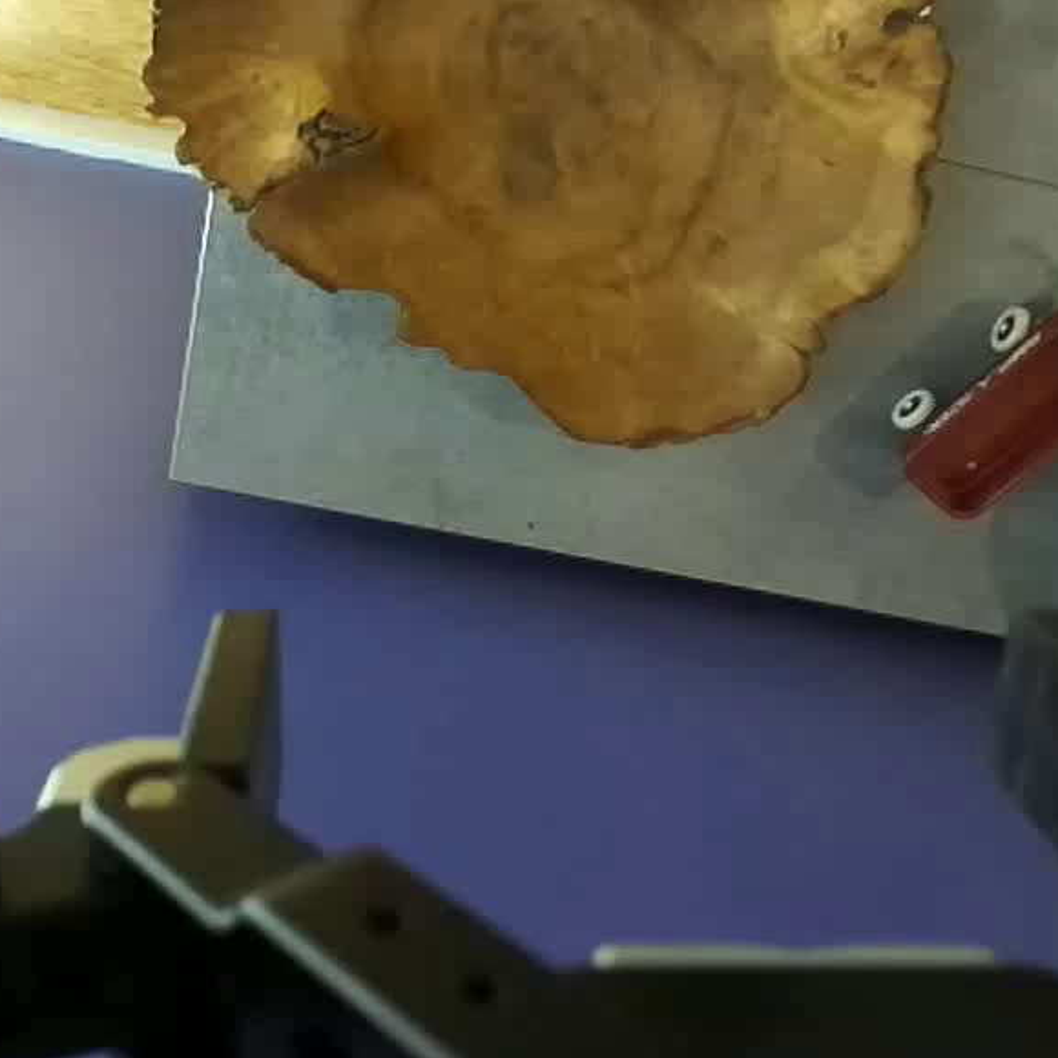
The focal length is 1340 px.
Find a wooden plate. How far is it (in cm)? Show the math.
Position in the image: (582, 197)
Endpoints: (158, 118), (928, 167)
Span in pixels = sqrt((928 - 158)**2 + (167 - 118)**2) = 772 px
Actual span ~ 30.3 cm
Depth = focal length * actual span / span in pixels = 1340 * 30.3 / 772 = 52.6 cm
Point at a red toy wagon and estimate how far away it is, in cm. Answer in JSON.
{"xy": [1020, 414], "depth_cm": 59.1}
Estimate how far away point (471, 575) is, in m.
0.69
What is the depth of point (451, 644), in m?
0.64
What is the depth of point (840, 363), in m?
0.62
